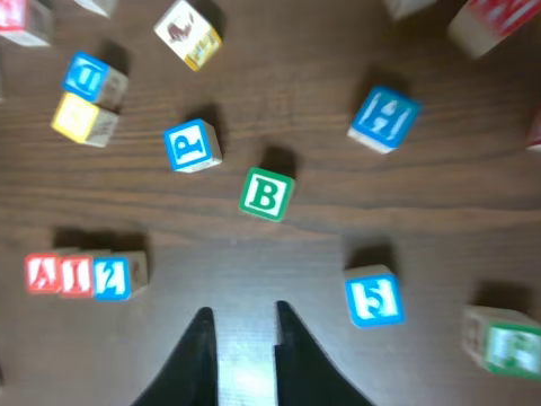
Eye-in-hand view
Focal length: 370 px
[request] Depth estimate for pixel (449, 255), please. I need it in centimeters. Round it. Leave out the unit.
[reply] 25
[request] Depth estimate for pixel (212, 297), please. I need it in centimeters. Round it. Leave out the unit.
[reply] 28
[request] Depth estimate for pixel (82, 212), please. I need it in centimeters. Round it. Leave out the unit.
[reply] 29
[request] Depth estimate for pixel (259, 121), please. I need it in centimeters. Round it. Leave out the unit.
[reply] 27
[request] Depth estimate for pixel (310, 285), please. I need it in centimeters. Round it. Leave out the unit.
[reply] 27
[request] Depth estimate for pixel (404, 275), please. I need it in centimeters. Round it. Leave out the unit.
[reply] 26
